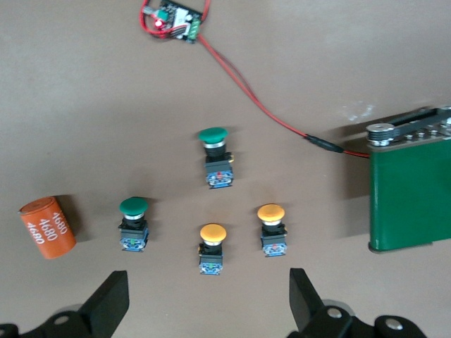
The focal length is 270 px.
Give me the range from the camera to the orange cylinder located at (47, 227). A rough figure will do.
15 in
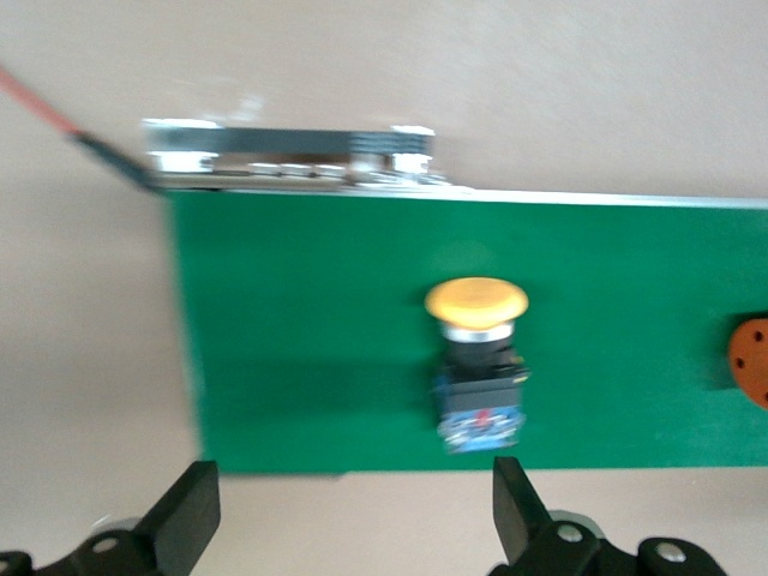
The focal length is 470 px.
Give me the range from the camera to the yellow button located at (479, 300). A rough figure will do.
8 in
